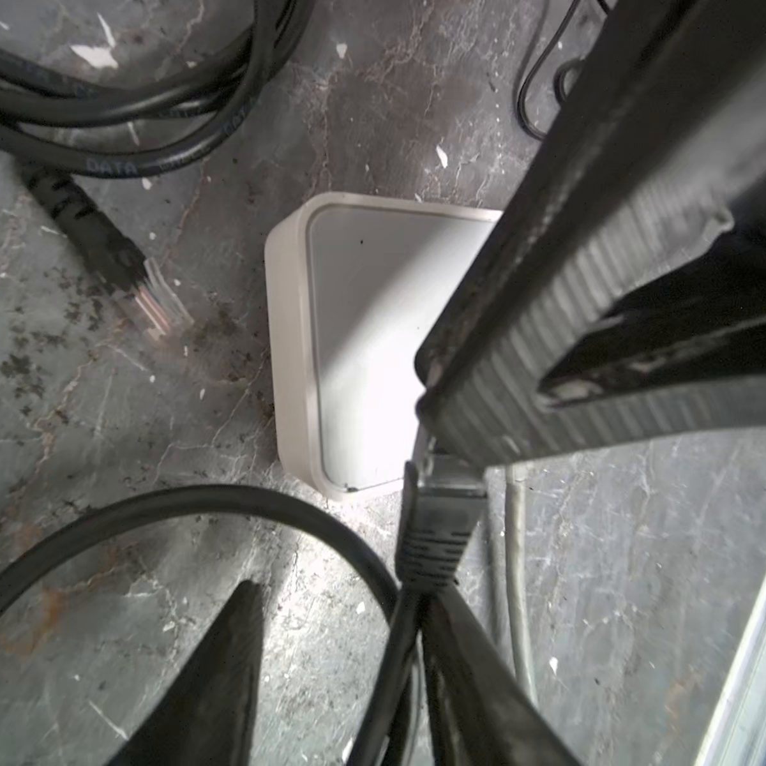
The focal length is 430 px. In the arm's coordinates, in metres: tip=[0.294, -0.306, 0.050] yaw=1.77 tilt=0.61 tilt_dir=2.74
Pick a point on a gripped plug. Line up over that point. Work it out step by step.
Gripped plug: at (439, 524)
Going straight down, the gripper lands at: (337, 611)
Gap right in the image: about 0.008 m
Gap up in the image: about 0.025 m
Image right, in the arm's axes = (cos(yaw), sin(yaw)) = (cos(1.77), sin(1.77)) = (-0.198, 0.980)
Image up, in the arm's axes = (-sin(yaw), cos(yaw)) = (-0.980, -0.198)
Move = gap right * image right + gap up * image up = 0.008 * (-0.198, 0.980) + 0.025 * (-0.980, -0.198) = (-0.026, 0.003) m
Target = tip + move = (0.294, -0.306) + (-0.026, 0.003) = (0.268, -0.303) m
Distance to move = sqrt((-0.026)^2 + 0.003^2) = 0.026 m
Lined up already (within 0.02 m)? 0.026 >= 0.02, so no
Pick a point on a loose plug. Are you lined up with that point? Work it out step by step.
Loose plug: at (121, 265)
Going straight down, the gripper lands at: (337, 611)
Gap right in the image: about -0.045 m
Gap up in the image: about 0.072 m
Image right, in the arm's axes = (cos(yaw), sin(yaw)) = (cos(1.77), sin(1.77)) = (-0.198, 0.980)
Image up, in the arm's axes = (-sin(yaw), cos(yaw)) = (-0.980, -0.198)
Move = gap right * image right + gap up * image up = -0.045 * (-0.198, 0.980) + 0.072 * (-0.980, -0.198) = (-0.062, -0.058) m
Target = tip + move = (0.294, -0.306) + (-0.062, -0.058) = (0.232, -0.364) m
Distance to move = sqrt((-0.062)^2 + (-0.058)^2) = 0.085 m
Lined up (within 0.02 m)? 0.085 >= 0.02, so no
